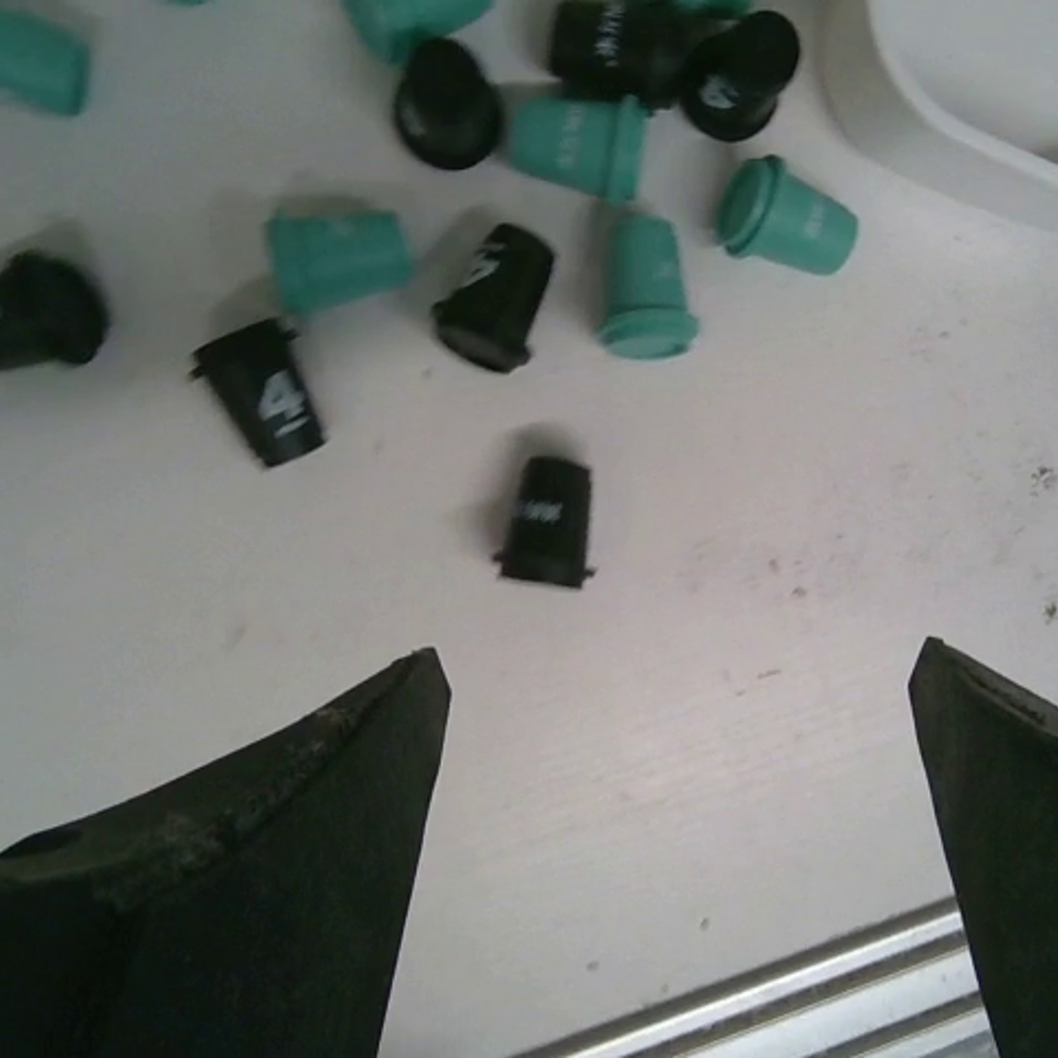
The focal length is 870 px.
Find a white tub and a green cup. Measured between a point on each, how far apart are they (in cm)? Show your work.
White tub: pixel (1045, 111), depth ≈ 33.3 cm
Green cup: pixel (776, 219), depth ≈ 29.2 cm
Gap across the image ≈ 12.7 cm
Depth gap = 33.3 - 29.2 = 4.1 cm
Total distance = √(gap across the image² + depth gap²) = √(12.7² + 4.1²) = 13.3 cm
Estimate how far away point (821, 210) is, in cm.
29.7
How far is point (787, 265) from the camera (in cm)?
31.2
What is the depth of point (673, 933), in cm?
34.6
